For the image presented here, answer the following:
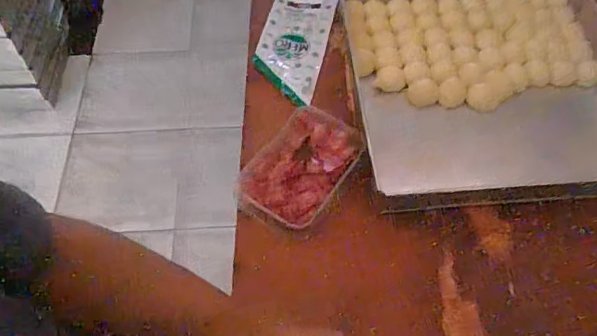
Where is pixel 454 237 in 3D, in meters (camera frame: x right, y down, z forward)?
(0.190, 0.085, 0.562)

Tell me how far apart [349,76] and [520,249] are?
1.137 ft

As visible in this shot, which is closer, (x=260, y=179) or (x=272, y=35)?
(x=260, y=179)

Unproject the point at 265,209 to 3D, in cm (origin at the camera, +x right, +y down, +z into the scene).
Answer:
(-4.2, 5.4, 60.0)

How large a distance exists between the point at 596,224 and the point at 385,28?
0.42 m

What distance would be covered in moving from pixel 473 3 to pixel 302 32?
0.29 metres

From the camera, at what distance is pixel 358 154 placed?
2.037 feet

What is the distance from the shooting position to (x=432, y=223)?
57.0 cm

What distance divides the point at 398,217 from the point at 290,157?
0.17 meters

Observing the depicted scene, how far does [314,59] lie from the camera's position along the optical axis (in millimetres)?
758

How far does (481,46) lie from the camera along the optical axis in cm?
73.4

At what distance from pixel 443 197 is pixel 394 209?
63 mm

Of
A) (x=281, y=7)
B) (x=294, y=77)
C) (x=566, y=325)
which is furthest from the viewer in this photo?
(x=281, y=7)

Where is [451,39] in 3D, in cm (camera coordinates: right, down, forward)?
(24.7, -20.6, 74.3)

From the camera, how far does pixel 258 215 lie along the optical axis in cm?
59.6

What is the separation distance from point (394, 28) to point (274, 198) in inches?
14.16

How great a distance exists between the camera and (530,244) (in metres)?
0.54

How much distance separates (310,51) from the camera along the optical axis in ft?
2.52

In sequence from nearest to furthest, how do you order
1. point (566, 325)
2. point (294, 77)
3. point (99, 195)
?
1. point (566, 325)
2. point (99, 195)
3. point (294, 77)

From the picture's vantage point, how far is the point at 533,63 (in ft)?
2.33

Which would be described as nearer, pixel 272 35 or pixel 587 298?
pixel 587 298

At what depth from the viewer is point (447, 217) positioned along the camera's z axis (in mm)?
570

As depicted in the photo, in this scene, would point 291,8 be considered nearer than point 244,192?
No
